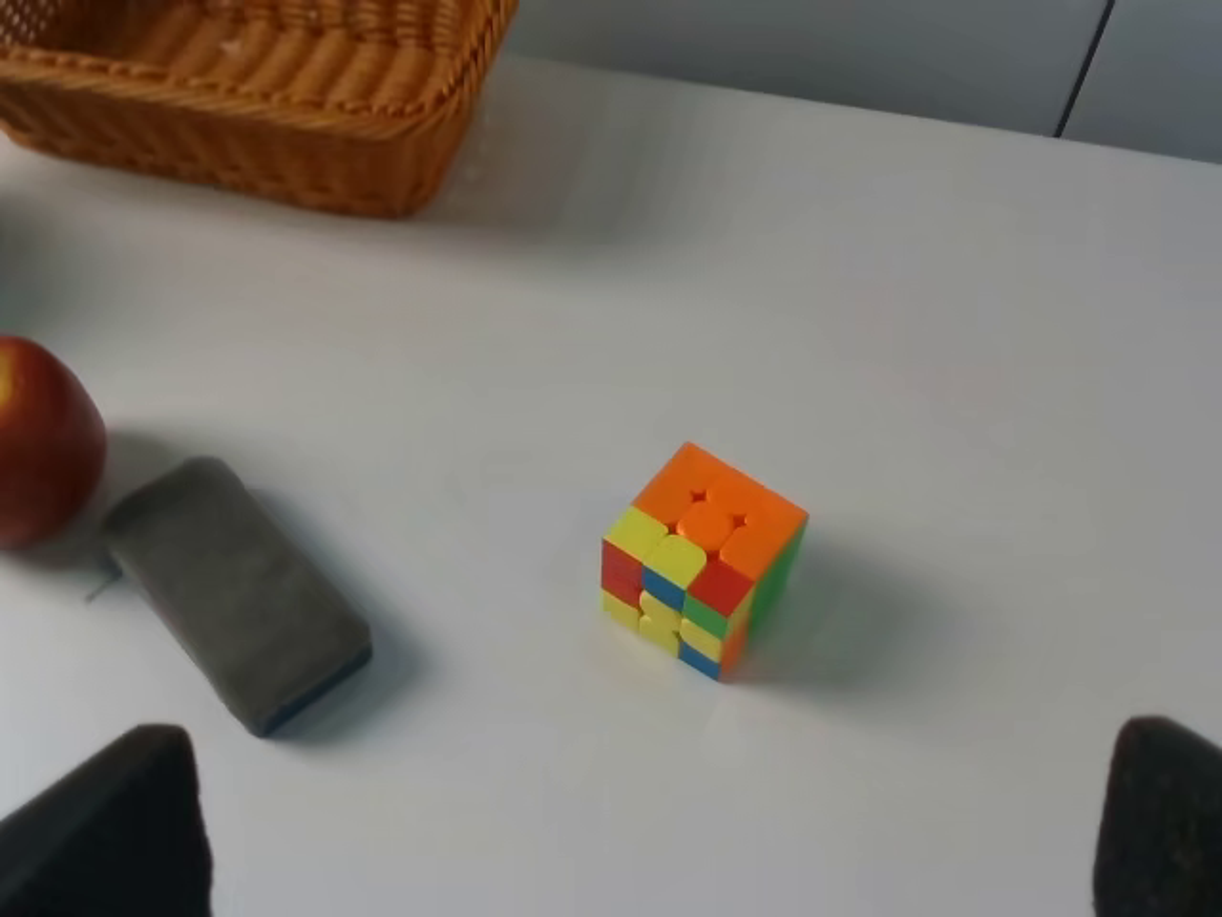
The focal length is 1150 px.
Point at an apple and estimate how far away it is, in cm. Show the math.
Pixel: (42, 444)
Opposite edges: (53, 356), (53, 535)
Size in the image = 535 - 356 = 179 px
Actual size: about 6.9 cm
Depth = focal length * actual size / size in the image = 1150 * 6.9 / 179 = 44.3 cm
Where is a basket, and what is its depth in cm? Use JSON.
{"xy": [258, 96], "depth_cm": 50.5}
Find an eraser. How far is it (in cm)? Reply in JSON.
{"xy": [239, 595], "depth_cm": 42.5}
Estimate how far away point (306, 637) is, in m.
0.42
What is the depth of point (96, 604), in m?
0.45
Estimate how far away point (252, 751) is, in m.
0.42
